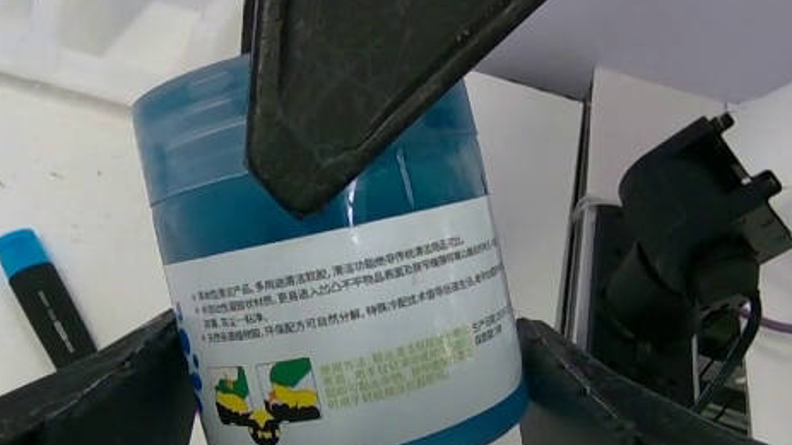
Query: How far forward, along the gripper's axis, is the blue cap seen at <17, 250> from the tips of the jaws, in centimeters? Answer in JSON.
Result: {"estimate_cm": 18.4}
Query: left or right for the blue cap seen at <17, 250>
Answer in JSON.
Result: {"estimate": "left"}
